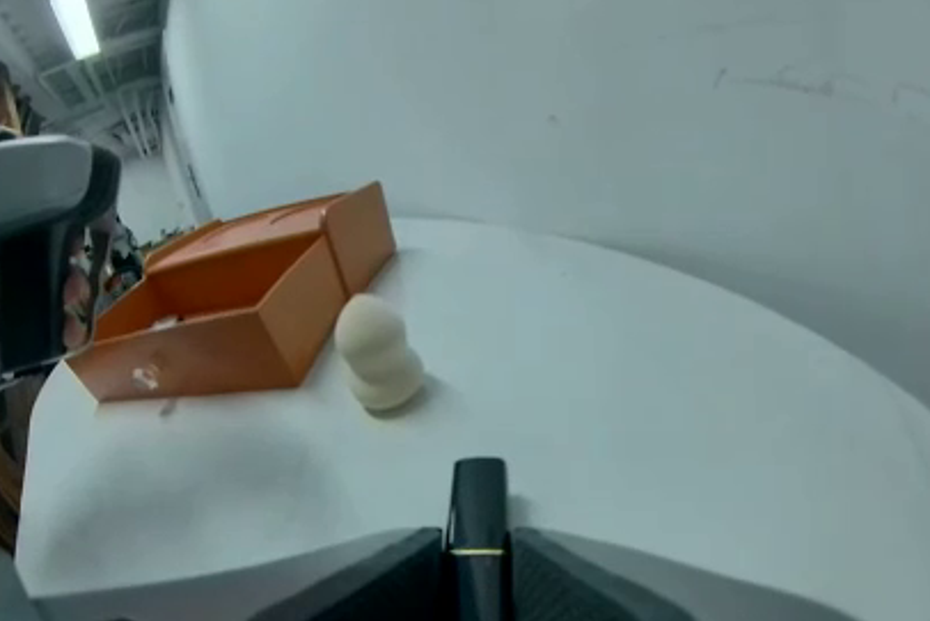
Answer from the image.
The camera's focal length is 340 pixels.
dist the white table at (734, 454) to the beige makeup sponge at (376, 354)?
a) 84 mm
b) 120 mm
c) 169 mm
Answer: c)
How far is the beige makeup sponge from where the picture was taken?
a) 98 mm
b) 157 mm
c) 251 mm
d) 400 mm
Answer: b)
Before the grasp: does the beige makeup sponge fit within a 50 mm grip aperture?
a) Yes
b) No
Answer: a)
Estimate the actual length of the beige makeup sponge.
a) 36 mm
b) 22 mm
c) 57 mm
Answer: c)
